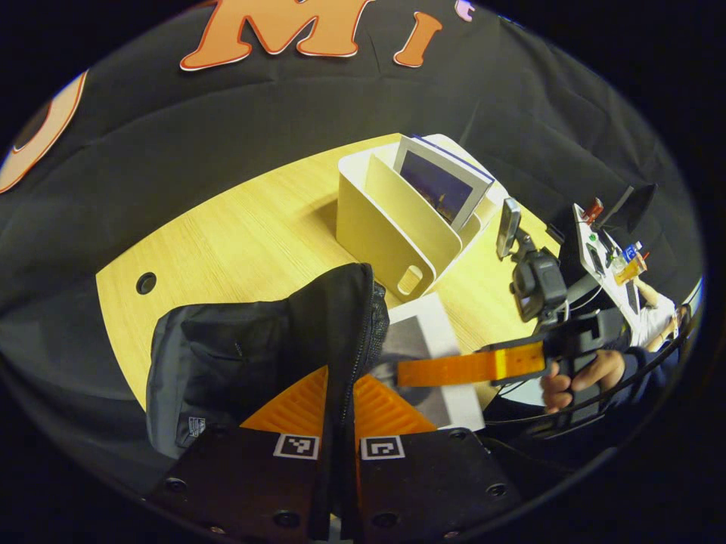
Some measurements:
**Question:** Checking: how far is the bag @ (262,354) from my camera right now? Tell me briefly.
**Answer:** About 299 mm from the camera.

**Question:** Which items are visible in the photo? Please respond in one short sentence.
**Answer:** A black bag, a cream file organizer holding flat items, a light wooden table, orange gripper fingers, a black curtain and a person's hand are visible.

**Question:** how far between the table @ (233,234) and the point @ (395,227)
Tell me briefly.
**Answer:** Somewhere around 340 mm.

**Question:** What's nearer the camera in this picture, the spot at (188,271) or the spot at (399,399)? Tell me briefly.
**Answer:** the spot at (399,399)

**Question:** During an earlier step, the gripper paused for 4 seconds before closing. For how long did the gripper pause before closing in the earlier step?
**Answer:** 4 seconds.

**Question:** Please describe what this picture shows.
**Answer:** A gripper with orange fingers grasps a black bag at a wooden table, while a second orange-tipped gripper, near a person's hand, reaches toward a sheet with a grey picture beside a cream file organizer.

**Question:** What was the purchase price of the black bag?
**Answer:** The photo cannot show its price.

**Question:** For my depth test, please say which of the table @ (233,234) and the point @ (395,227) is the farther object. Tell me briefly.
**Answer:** the table

